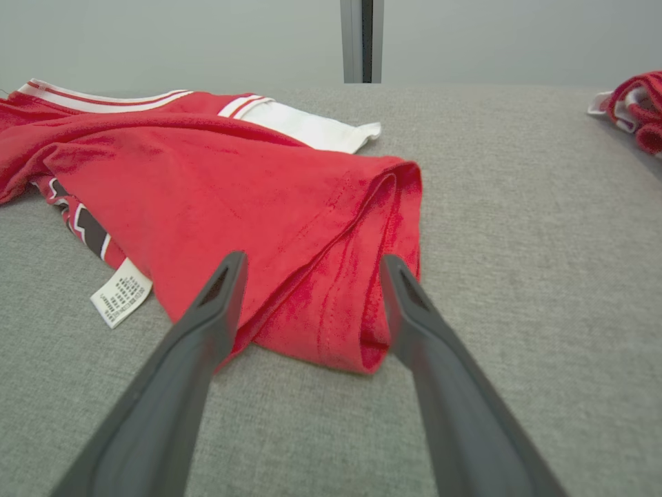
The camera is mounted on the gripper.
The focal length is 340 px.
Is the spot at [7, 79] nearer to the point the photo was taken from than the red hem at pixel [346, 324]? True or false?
False.
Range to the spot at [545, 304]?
About 14.1cm.
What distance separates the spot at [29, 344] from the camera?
About 14.8cm.
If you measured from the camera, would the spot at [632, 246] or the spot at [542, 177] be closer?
The spot at [632, 246].
